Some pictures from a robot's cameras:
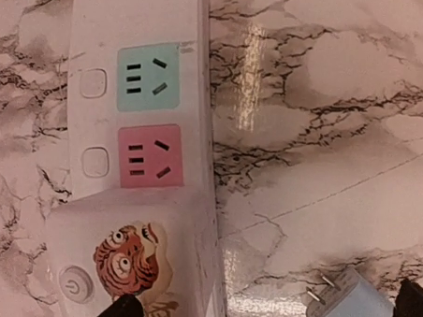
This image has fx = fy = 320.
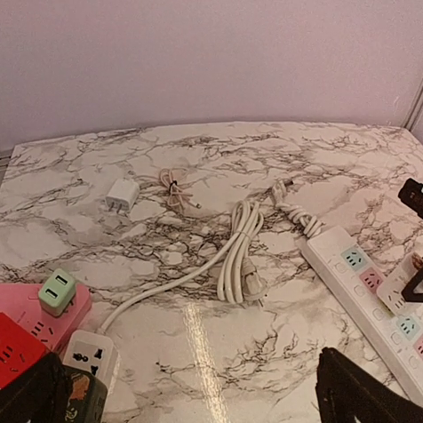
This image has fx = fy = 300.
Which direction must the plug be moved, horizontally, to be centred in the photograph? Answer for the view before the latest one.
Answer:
left
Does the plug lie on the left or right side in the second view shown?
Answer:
left
